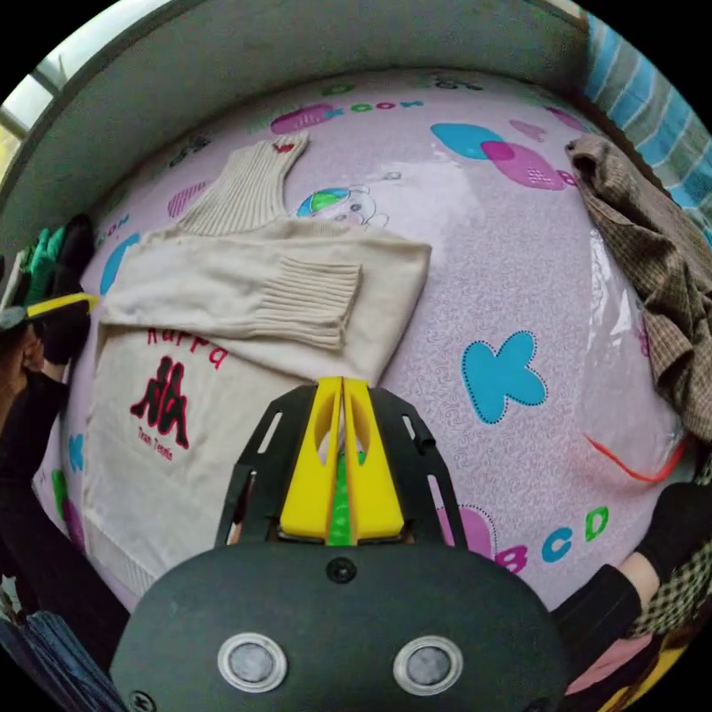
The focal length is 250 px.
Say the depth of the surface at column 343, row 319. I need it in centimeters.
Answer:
about 20.8 cm
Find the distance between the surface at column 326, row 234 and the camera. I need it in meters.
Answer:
about 0.240 m
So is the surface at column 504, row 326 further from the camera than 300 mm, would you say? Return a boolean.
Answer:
false
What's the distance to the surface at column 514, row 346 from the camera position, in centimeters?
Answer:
about 19.7 cm
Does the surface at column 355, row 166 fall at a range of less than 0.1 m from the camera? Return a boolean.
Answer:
false
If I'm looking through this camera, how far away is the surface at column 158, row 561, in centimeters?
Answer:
about 17.4 cm
